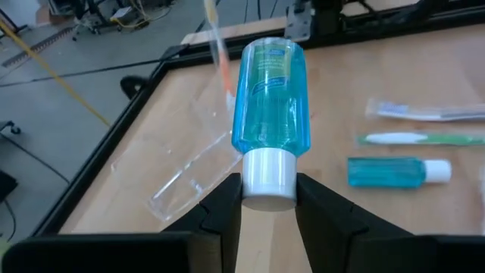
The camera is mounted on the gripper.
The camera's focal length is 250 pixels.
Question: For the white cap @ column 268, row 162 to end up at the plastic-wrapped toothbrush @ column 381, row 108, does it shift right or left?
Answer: right

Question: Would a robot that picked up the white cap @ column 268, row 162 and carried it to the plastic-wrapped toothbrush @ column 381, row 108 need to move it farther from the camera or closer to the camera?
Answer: farther

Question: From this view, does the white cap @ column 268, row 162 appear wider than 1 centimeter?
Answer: yes

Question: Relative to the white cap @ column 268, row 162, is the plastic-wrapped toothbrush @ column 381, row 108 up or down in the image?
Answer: up

